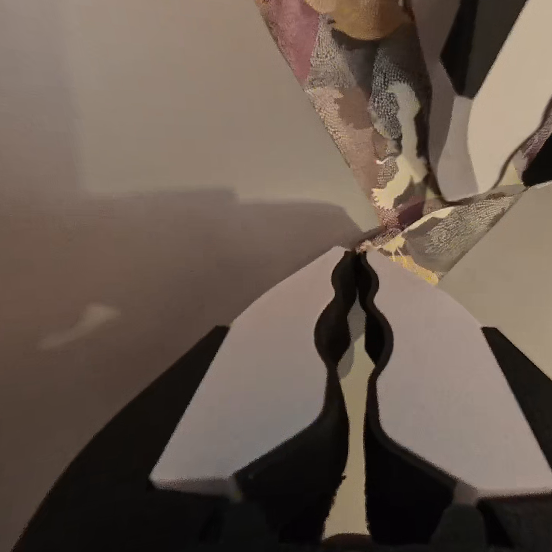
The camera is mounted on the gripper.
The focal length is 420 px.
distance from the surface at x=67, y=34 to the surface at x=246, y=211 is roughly 6.0 centimetres
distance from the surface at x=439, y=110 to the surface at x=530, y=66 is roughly 2.5 centimetres
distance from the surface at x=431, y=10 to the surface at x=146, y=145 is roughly 8.5 centimetres
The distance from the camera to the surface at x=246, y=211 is 13.4 centimetres.
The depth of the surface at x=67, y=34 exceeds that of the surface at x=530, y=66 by 3.9 centimetres.
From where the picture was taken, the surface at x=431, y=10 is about 10.6 centimetres away.
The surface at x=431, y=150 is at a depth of 11.7 centimetres.
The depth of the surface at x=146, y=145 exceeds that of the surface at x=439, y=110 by 2.5 centimetres.
